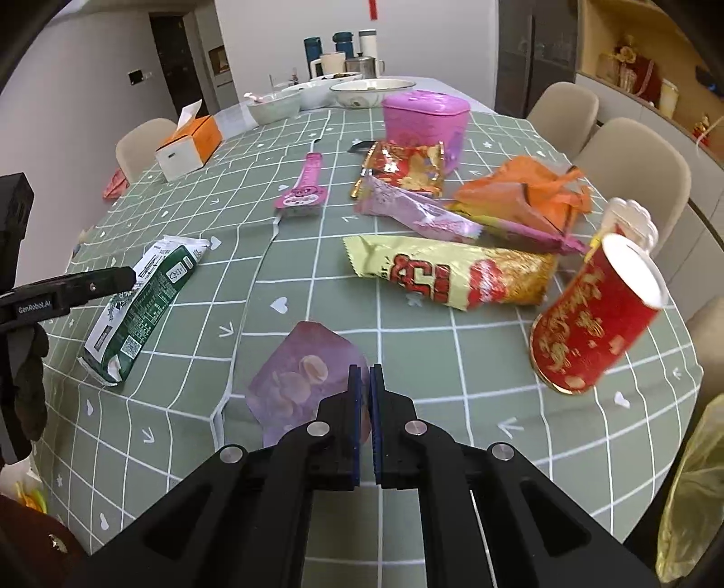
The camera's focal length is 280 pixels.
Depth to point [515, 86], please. 1128 millimeters
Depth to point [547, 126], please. 823 millimeters
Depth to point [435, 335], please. 176 millimeters
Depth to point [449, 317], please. 182 millimeters
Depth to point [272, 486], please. 53 millimeters
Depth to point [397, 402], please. 92 millimeters
